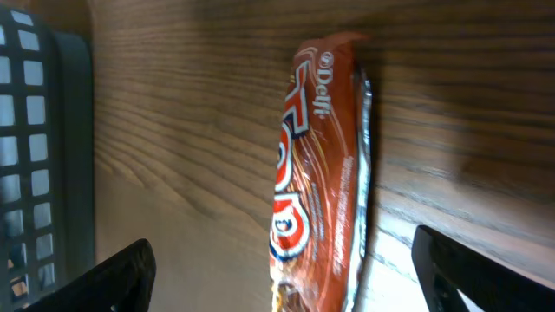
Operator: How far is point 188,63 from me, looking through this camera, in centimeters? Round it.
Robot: 21 centimeters.
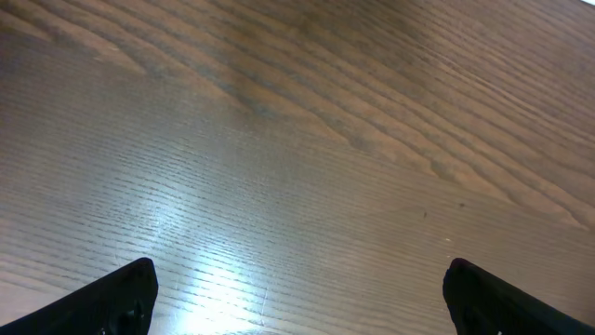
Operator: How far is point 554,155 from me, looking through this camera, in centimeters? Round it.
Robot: 29 centimeters.
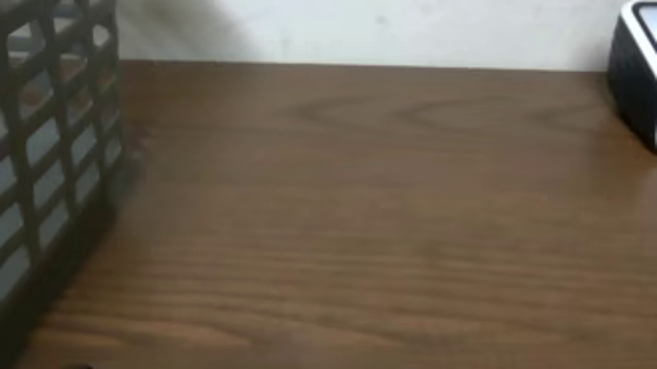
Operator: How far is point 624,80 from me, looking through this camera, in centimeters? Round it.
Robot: 51 centimeters.
